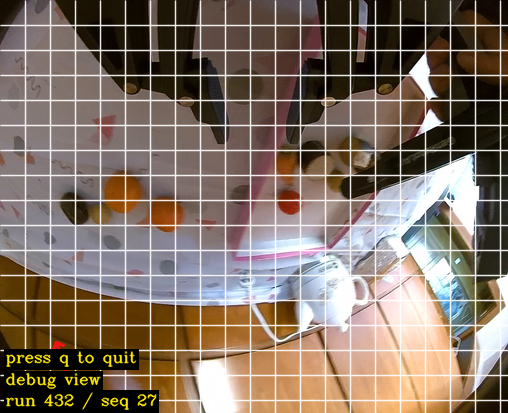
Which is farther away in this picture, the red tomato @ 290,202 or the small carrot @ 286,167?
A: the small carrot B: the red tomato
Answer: B
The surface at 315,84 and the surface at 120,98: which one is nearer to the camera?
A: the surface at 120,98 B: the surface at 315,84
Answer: B
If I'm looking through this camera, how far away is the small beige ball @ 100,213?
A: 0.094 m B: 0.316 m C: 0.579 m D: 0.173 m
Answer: D
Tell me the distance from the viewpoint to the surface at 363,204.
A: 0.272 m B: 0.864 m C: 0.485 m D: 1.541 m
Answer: A
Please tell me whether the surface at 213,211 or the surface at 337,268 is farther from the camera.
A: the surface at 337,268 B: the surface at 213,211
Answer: A
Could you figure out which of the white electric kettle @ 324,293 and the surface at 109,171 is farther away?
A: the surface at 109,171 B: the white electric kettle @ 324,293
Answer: B
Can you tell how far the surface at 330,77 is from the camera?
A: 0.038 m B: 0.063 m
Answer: B
